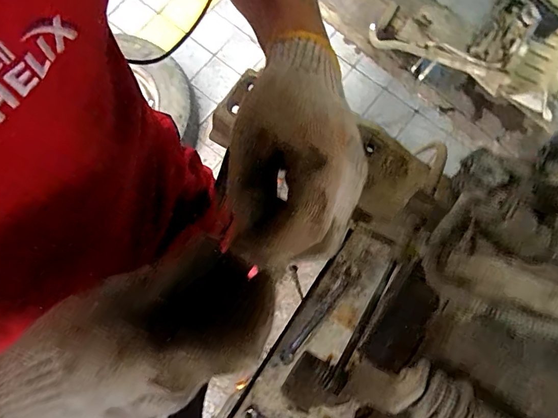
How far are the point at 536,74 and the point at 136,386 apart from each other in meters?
1.897

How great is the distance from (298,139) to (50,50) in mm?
143

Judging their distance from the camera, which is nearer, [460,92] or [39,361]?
[39,361]

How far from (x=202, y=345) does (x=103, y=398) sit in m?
0.055

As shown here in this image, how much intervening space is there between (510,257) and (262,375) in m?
0.396

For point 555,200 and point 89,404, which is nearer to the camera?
point 89,404

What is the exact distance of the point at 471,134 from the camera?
5.036ft

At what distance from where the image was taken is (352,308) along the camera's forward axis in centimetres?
57.9

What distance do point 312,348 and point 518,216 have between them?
38.2 cm

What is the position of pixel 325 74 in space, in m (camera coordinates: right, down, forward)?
(0.030, -0.086, 0.258)

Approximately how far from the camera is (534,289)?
0.259 metres

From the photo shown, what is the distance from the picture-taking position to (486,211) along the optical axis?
268 mm

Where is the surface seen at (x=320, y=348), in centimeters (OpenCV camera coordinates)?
(5.9, 19.6, 57.1)

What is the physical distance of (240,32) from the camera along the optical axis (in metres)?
1.709

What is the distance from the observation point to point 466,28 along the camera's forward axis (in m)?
1.690

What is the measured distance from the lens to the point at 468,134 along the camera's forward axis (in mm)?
1545

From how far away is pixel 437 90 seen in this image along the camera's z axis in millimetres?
1556

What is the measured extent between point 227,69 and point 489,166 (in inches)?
60.55

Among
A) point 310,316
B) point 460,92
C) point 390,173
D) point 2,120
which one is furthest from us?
point 460,92

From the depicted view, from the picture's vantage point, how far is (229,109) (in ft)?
1.908

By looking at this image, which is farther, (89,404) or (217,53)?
(217,53)

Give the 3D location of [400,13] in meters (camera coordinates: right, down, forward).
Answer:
(0.488, -0.778, 1.600)

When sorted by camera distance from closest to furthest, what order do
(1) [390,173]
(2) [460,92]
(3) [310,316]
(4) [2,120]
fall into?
1. (4) [2,120]
2. (1) [390,173]
3. (3) [310,316]
4. (2) [460,92]
